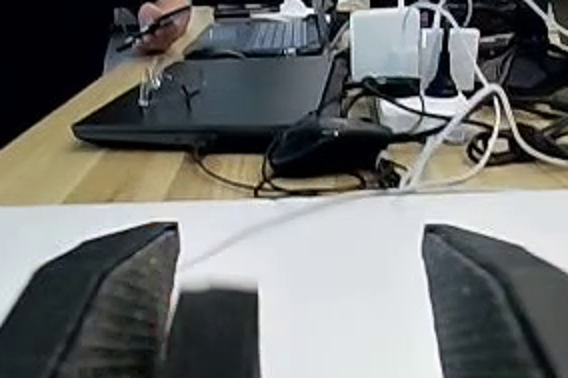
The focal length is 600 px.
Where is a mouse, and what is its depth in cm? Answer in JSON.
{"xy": [321, 147], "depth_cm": 50.9}
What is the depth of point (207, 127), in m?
0.579
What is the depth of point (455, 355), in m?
0.084
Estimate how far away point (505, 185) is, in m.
0.496
